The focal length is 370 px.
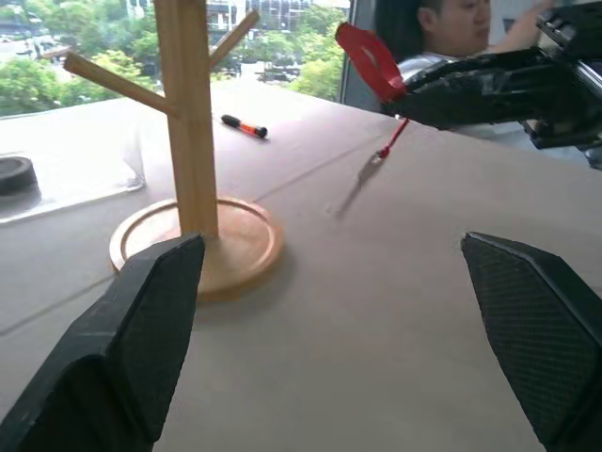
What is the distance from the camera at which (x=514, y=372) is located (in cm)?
7.8

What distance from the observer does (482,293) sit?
93 mm

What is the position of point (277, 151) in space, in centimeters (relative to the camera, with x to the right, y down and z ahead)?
(-3.2, -10.6, 51.8)

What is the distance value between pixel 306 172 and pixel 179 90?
0.27m

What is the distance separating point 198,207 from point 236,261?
0.175 ft

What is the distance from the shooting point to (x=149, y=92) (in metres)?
0.18

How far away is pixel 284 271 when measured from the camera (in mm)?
289

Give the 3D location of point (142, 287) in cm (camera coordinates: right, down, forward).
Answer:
(-2.8, 1.1, 6.7)

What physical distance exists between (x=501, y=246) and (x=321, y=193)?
0.33 meters

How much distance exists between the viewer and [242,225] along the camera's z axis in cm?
32.5

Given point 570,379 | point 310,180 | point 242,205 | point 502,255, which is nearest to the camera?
point 570,379

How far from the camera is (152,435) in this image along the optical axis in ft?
0.22

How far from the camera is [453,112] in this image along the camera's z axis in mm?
195

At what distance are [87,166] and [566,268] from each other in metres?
0.48

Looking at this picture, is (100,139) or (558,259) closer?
(558,259)

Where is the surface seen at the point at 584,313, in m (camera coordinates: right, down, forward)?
(0.048, 0.014, 0.061)

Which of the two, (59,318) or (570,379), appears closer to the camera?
(570,379)

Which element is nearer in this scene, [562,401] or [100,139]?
[562,401]

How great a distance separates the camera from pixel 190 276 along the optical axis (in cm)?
8.8

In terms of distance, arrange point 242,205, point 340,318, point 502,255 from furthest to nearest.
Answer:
point 242,205, point 340,318, point 502,255

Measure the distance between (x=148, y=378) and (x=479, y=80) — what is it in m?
0.20

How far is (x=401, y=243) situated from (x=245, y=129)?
34.1cm

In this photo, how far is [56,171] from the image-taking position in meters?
0.42
